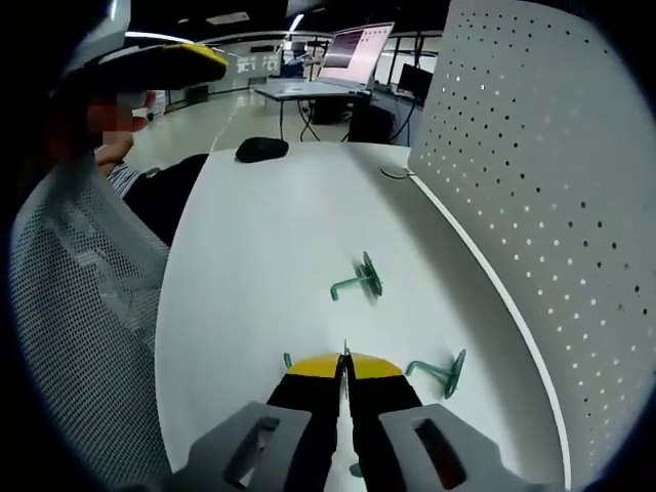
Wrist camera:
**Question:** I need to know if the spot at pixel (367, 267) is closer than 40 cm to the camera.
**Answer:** yes

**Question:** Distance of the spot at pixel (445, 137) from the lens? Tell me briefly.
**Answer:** About 26.7 cm from the camera.

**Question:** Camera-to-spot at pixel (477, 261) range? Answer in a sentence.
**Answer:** It's 24.8 cm away.

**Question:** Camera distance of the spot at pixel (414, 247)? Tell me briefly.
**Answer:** Depth: 24.8 cm.

